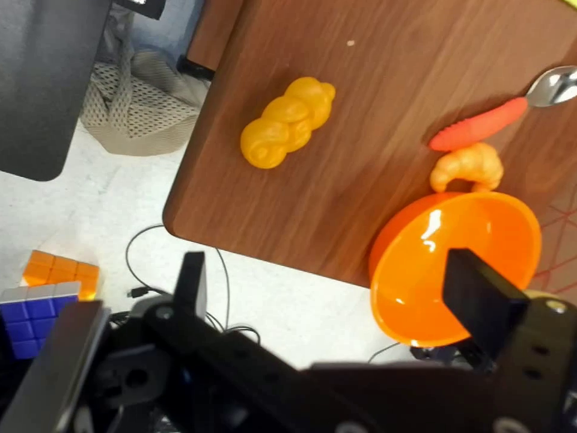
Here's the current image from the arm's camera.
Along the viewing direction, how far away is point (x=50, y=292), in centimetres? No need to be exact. approx. 105 cm
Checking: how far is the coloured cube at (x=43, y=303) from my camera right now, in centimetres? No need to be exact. approx. 103 cm
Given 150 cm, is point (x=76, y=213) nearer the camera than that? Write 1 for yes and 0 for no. 1
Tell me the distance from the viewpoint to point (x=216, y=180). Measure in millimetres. approx. 342 mm
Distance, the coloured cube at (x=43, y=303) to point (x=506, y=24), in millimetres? approx. 1077 mm
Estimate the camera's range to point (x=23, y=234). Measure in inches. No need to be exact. approx. 43 in
